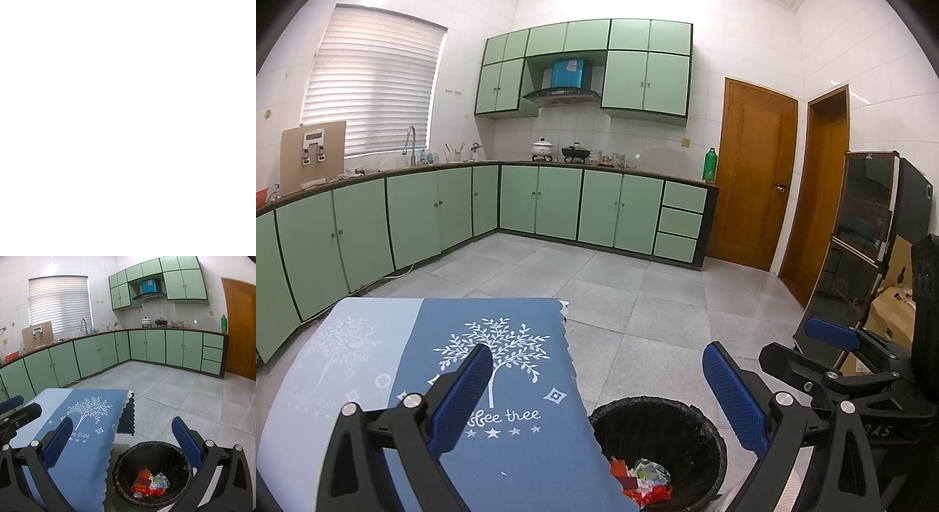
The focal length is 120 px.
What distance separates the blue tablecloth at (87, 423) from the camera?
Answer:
0.42 m
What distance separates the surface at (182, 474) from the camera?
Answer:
0.39 m
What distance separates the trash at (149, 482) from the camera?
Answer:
0.47 m
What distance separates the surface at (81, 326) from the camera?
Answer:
2.07 m
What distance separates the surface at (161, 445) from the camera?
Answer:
0.52 m
